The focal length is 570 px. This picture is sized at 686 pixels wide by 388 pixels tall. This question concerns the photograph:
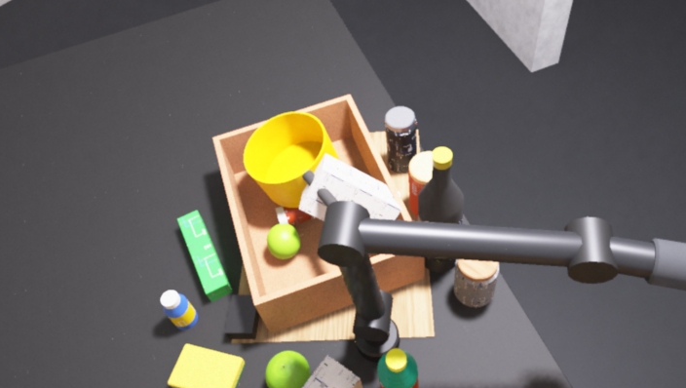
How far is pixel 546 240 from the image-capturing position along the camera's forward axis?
704 mm

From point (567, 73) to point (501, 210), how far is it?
33.58 inches

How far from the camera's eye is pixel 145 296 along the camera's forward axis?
1.12m

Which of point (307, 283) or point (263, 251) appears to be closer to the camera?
point (307, 283)

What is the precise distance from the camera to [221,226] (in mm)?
1201

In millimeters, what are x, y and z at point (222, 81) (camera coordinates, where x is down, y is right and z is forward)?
(-289, -308, 1468)

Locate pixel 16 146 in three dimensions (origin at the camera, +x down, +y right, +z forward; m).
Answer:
(-0.116, -0.798, 1.415)

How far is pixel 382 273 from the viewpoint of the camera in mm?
1005

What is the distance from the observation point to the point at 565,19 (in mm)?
2480

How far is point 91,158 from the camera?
53.61 inches

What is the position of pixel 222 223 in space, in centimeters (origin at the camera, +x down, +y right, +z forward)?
(6.2, -25.1, 120.5)

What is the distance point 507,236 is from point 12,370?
3.034 feet

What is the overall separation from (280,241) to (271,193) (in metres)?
0.10

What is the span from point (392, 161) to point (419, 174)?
5.94 inches

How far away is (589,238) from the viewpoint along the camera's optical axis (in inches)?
27.61

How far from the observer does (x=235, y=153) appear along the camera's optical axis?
1224 millimetres

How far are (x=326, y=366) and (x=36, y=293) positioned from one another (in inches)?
24.90

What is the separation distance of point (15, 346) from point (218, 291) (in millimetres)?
396

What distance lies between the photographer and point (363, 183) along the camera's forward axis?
1.03 metres
